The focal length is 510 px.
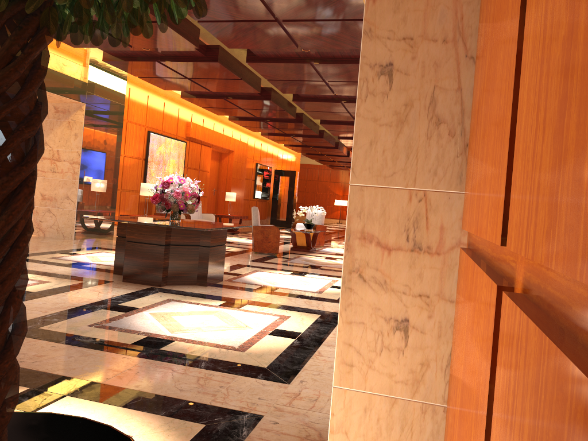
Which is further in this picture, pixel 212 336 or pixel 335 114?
pixel 335 114

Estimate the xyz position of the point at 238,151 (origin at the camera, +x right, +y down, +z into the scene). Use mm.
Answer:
(-1981, -1725, 18186)

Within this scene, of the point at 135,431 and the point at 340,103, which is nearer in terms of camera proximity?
the point at 135,431

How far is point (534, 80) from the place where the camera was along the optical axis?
1.67 ft

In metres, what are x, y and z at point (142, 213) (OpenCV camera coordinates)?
(-3.77, 0.34, 12.64)

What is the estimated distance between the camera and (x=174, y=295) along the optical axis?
5.57 meters

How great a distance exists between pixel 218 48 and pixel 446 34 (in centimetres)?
729

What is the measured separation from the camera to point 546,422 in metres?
0.36

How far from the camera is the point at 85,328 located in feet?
13.1

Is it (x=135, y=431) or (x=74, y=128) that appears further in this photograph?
(x=74, y=128)

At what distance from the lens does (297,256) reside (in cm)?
1057

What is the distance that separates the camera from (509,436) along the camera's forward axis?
1.59ft

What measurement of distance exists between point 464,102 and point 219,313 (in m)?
3.90

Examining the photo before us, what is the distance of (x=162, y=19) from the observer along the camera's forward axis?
68 centimetres

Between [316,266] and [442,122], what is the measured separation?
25.8ft

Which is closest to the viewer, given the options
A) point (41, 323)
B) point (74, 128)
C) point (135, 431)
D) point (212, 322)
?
point (135, 431)

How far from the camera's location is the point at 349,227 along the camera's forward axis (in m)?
1.50

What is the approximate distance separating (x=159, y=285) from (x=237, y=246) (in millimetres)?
5728

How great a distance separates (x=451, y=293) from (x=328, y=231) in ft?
66.5

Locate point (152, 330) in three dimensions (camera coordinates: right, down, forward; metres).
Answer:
(-1.14, 1.05, 4.10)

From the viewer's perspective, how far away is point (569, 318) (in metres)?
0.40

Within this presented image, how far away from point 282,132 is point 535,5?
51.4 feet

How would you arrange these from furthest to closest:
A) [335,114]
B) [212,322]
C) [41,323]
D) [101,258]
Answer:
[335,114]
[101,258]
[212,322]
[41,323]
